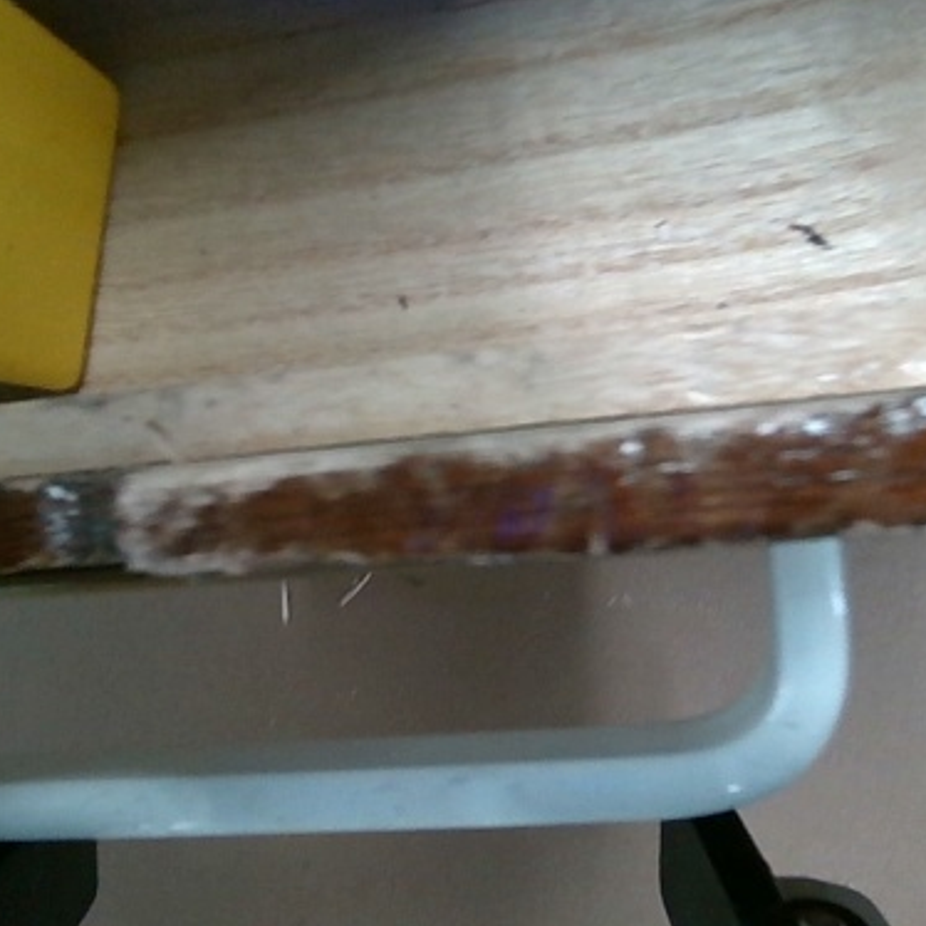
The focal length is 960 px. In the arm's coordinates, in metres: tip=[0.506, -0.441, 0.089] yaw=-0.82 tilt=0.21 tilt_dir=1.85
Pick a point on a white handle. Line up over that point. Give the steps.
White handle: pixel (714, 761)
Spot straight below the gripper: (474, 654)
Offset right in the picture ≈ 0.052 m
Offset up in the picture ≈ 0.019 m (as if seen from straight overhead; perspective puts the point's pixel below the landing spot)
Picture right, in the arm's axes = (cos(yaw), sin(yaw)) = (cos(-0.82), sin(-0.82)) = (0.682, -0.731)
Picture up, in the arm's axes = (-sin(yaw), cos(yaw)) = (0.731, 0.682)
Move = offset right * picture right + offset up * picture up = 0.052 * (0.682, -0.731) + 0.019 * (0.731, 0.682) = (0.049, -0.025) m
New position = tip + move = (0.506, -0.441) + (0.049, -0.025) = (0.555, -0.466) m
Length of the move = sqrt(0.049^2 + (-0.025)^2) = 0.055 m
Lined up before moving (within 0.02 m)? 0.055 >= 0.02, so no
